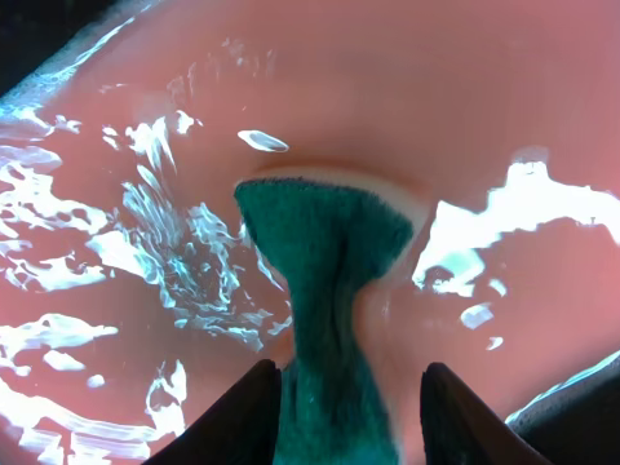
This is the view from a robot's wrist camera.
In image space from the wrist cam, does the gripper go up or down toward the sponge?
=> up
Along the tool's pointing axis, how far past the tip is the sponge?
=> 3 cm
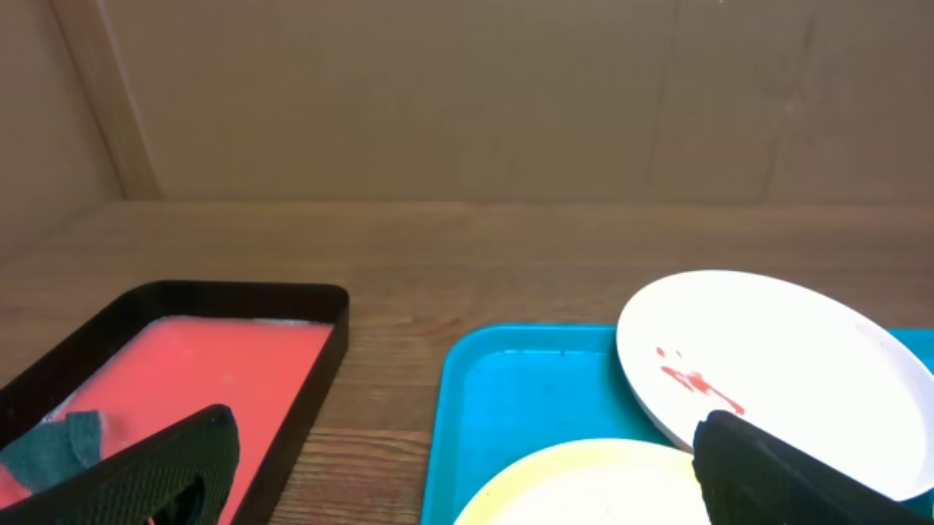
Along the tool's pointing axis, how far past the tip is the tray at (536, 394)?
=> 18 cm
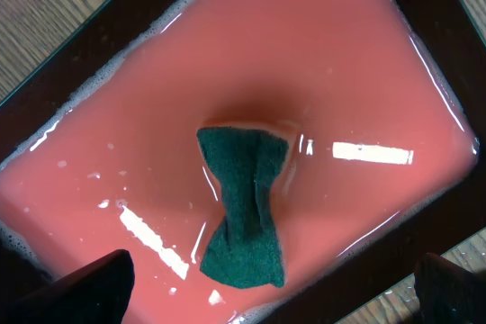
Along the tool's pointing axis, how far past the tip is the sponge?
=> 6 cm
